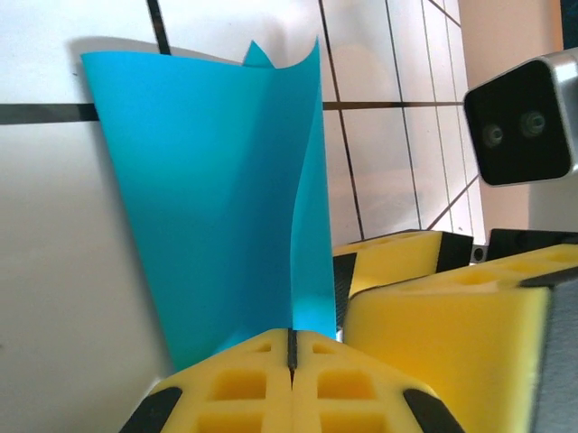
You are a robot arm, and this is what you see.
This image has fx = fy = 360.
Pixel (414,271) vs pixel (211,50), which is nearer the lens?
pixel (211,50)
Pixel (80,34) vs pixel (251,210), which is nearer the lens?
pixel (80,34)
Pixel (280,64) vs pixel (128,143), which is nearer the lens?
pixel (128,143)
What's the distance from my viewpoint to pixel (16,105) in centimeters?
7.0 cm
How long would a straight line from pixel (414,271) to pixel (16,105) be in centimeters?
13.6 cm
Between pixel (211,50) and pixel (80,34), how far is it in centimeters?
4.1 cm
